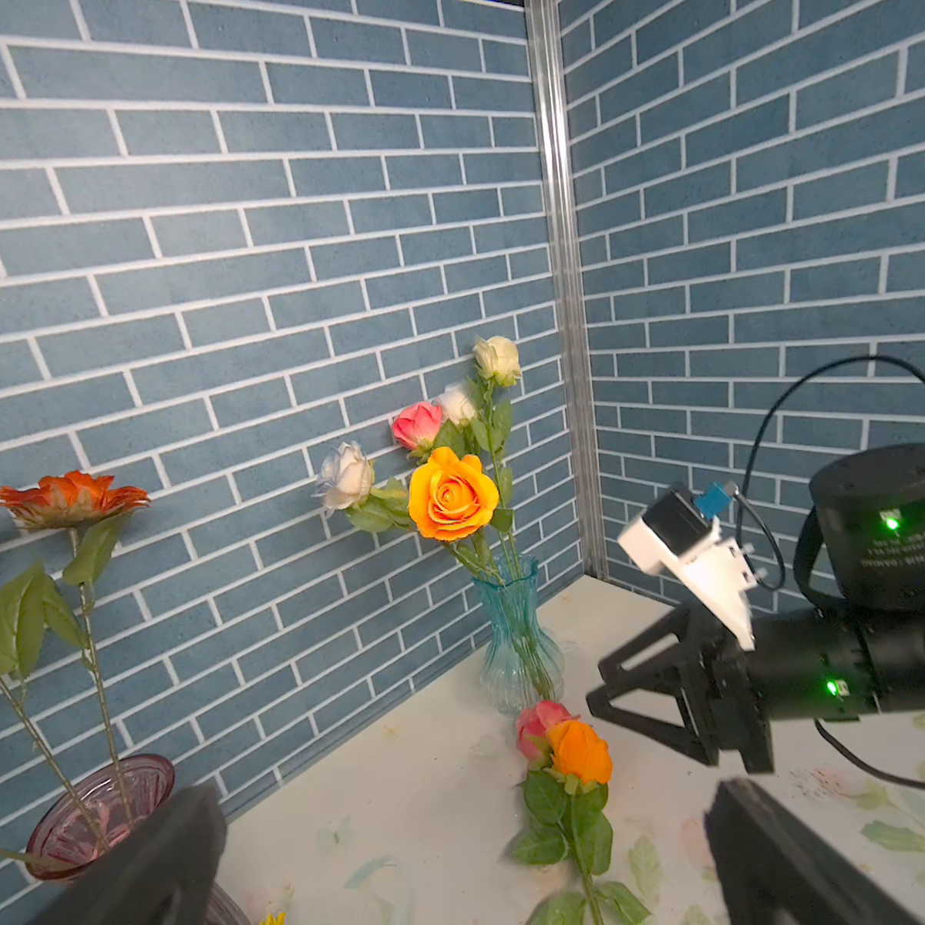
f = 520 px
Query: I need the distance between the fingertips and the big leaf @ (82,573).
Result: ~44.5cm.
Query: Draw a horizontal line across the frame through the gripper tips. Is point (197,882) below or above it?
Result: Below.
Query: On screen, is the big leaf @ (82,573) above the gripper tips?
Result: Yes.
